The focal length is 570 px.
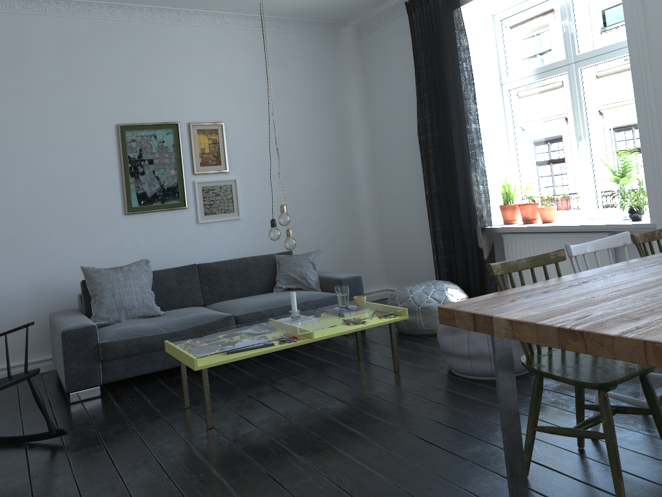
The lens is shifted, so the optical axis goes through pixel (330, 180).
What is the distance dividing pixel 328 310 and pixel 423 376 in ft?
25.4

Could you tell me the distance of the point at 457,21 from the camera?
4.98 m

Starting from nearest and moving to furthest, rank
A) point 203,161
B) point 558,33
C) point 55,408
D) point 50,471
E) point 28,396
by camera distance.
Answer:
point 50,471 < point 55,408 < point 28,396 < point 558,33 < point 203,161

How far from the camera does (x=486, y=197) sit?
4.89m

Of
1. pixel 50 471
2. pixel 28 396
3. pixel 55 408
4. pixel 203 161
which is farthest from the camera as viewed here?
pixel 203 161

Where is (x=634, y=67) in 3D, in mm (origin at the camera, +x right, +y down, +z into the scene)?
(2018, -750, 3785)

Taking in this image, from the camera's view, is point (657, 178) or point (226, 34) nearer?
point (657, 178)

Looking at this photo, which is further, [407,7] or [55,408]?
[407,7]

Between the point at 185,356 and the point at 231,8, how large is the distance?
3.59 metres

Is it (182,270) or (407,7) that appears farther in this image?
(407,7)

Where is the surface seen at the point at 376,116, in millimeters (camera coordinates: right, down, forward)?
(511, -714, 6381)

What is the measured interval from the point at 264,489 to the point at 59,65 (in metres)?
4.02

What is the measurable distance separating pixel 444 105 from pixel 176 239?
2765 millimetres

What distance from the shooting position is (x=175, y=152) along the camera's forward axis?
534 cm

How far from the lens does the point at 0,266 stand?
15.0ft

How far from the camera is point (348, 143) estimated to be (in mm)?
6343

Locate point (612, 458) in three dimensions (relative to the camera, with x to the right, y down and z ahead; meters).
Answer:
(0.93, 0.91, 1.87)

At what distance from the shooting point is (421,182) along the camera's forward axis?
5795 mm

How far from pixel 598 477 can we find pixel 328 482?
1028 millimetres

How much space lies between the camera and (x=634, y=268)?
7.82 ft

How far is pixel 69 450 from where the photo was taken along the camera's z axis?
2924mm

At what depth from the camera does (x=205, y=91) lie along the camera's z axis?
555cm

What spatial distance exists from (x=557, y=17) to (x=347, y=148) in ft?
8.23
